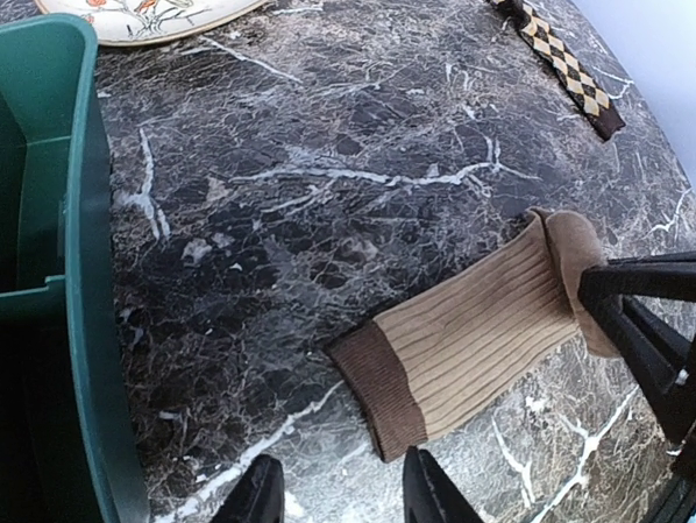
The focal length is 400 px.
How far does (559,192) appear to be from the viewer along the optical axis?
29.3 centimetres

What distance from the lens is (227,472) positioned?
0.165 metres

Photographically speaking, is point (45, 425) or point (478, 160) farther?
point (478, 160)

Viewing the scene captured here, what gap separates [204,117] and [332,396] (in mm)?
173

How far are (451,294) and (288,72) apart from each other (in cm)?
17.6

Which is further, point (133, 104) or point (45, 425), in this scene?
point (133, 104)

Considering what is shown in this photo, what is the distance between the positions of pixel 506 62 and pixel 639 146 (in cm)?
21.1

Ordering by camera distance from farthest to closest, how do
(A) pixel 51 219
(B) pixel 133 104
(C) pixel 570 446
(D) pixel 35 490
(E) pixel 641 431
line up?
(E) pixel 641 431
(C) pixel 570 446
(B) pixel 133 104
(A) pixel 51 219
(D) pixel 35 490

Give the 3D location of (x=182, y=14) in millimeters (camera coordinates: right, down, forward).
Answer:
(-112, -169, 222)

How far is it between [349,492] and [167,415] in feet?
0.320

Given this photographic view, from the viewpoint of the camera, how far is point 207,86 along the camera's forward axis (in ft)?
0.730

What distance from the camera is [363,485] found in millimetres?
183

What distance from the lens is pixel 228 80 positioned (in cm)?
22.8

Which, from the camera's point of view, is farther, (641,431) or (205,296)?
(641,431)

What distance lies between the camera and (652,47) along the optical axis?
44.3cm

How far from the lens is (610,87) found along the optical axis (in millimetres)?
401

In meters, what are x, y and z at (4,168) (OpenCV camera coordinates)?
(-0.170, -0.046, 0.143)

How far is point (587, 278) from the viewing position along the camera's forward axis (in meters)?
0.149

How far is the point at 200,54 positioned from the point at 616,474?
0.432 metres

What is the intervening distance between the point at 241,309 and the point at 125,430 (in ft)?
0.270

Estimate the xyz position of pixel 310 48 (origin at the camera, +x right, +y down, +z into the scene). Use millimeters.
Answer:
(-26, -152, 257)

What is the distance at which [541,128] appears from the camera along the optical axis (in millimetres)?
312

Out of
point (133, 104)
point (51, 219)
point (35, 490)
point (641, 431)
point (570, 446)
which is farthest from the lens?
point (641, 431)
